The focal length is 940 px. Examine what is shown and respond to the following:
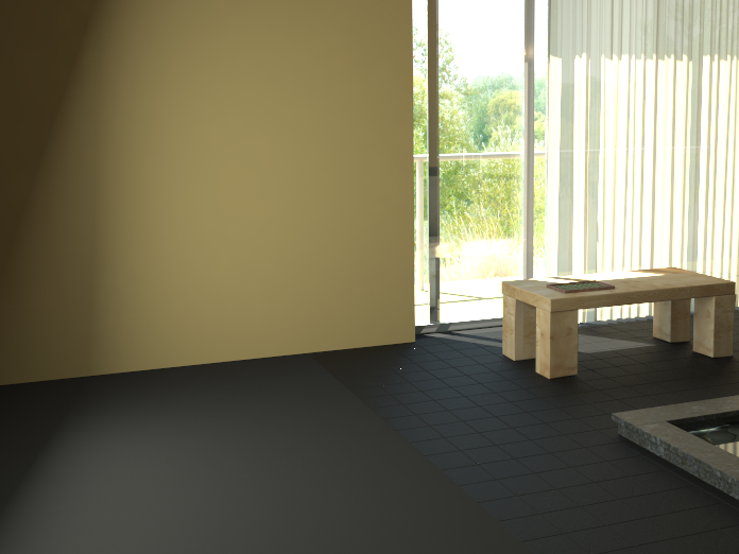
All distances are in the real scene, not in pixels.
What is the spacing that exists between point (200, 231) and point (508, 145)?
6.33 ft

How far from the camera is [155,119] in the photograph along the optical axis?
4.73 metres

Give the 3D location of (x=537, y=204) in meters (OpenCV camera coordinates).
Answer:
(1.04, -0.45, 5.77)

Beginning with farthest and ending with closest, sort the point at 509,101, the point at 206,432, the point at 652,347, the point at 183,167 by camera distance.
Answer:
1. the point at 509,101
2. the point at 652,347
3. the point at 183,167
4. the point at 206,432

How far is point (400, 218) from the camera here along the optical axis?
5.26 metres

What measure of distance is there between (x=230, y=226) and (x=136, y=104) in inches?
31.0

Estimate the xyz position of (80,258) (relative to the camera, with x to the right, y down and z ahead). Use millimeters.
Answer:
(-1441, -95, 4729)

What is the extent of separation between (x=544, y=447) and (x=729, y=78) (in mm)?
3239

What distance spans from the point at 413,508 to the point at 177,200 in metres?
2.30

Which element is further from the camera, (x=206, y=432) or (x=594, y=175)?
(x=594, y=175)

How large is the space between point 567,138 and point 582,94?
274mm

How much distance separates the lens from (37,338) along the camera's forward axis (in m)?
4.73

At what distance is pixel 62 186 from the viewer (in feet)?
15.2

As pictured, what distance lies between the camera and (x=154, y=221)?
4.82m

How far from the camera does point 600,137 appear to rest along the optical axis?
5.57 m

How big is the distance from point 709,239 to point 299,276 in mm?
2698

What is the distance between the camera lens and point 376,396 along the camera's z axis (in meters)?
4.43

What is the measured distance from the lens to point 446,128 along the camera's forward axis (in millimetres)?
5452

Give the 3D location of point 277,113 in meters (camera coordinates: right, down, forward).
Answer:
(-0.48, -0.87, 4.93)

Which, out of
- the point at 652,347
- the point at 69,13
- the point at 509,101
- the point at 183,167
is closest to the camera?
the point at 69,13

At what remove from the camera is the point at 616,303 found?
4702mm

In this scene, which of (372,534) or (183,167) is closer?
(372,534)

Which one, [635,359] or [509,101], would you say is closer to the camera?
[635,359]
